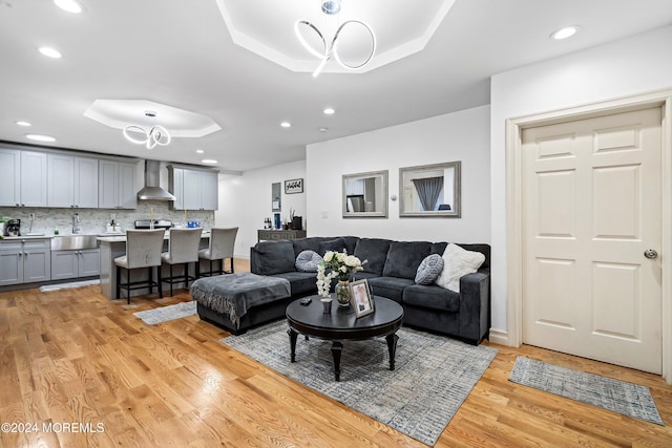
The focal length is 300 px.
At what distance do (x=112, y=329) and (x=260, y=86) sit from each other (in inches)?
121

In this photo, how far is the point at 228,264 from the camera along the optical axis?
774cm

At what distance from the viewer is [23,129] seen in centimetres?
457

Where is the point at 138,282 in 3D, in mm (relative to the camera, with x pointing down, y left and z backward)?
(905, 3045, -4676)

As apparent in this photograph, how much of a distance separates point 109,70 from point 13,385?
266cm

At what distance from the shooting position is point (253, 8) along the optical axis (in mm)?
2168

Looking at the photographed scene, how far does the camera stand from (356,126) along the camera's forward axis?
4.50m

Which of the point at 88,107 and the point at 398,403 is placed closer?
the point at 398,403

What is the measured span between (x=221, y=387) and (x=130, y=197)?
5.96m

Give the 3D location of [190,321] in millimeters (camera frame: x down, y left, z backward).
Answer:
(1153, 1718, -3590)

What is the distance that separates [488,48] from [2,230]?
760 cm

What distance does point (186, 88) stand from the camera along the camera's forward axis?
316cm

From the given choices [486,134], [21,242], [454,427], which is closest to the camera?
[454,427]

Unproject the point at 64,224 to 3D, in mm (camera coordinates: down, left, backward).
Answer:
(0, 5428, -6078)

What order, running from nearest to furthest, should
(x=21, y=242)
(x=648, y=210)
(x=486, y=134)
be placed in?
(x=648, y=210) < (x=486, y=134) < (x=21, y=242)

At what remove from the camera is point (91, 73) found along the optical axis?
2848mm

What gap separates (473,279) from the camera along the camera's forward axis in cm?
283

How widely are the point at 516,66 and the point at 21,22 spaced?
3880mm

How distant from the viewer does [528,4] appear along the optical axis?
6.46 ft

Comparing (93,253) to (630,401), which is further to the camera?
(93,253)

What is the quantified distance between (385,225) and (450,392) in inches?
107

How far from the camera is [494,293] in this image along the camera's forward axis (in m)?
2.98

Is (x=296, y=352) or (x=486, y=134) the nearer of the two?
(x=296, y=352)
